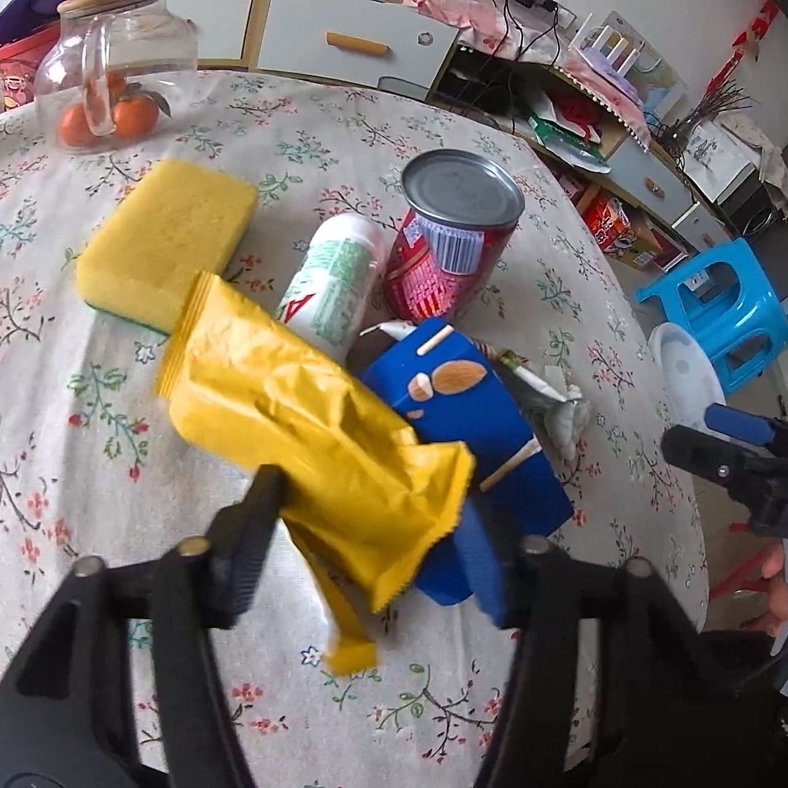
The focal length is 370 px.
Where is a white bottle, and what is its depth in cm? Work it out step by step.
Pixel: (334, 279)
Endpoints: (301, 266), (370, 299)
Size in pixels = sqrt((370 - 301)^2 + (299 - 266)^2) = 76 px
Actual size ≈ 3.3 cm
Depth = focal length * actual size / size in pixels = 370 * 3.3 / 76 = 16.1 cm
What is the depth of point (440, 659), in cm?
12.5
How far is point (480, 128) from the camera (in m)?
0.343
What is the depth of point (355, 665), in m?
0.112
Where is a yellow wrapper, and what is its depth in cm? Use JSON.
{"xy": [310, 419], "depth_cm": 10.6}
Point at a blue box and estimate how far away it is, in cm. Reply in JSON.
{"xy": [474, 425], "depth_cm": 11.9}
